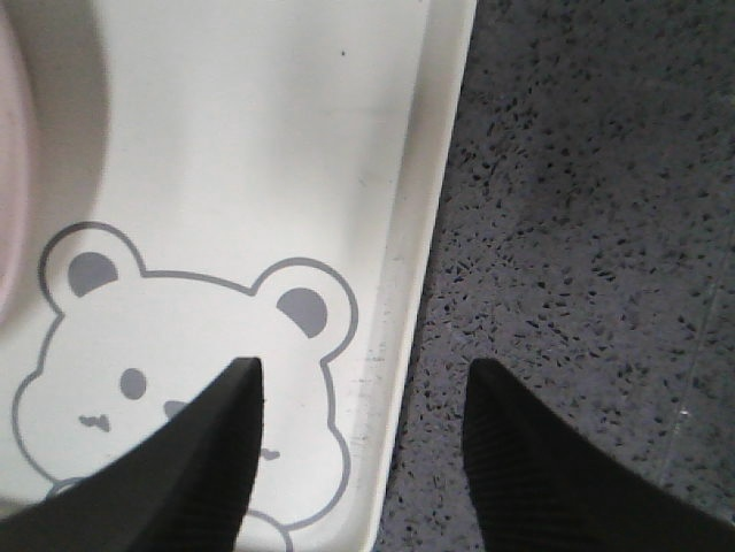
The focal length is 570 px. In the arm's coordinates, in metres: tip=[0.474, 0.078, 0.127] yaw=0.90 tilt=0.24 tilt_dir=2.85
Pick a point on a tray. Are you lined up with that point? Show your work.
Tray: pixel (244, 154)
Spot straight below the gripper: (382, 320)
Offset right in the picture ~ -0.047 m
Offset up in the picture ~ 0.052 m
Picture right, in the arm's axes = (cos(yaw), sin(yaw)) = (cos(0.90), sin(0.90)) = (0.622, 0.783)
Picture up, in the arm's axes = (-sin(yaw), cos(yaw)) = (-0.783, 0.622)
Move = offset right * picture right + offset up * picture up = -0.047 * (0.622, 0.783) + 0.052 * (-0.783, 0.622) = (-0.070, -0.004) m
Target = tip + move = (0.474, 0.078) + (-0.070, -0.004) = (0.404, 0.074) m
Distance to move = sqrt((-0.070)**2 + (-0.004)**2) = 0.070 m
Lined up (within 0.02 m)? 0.070 >= 0.02, so no
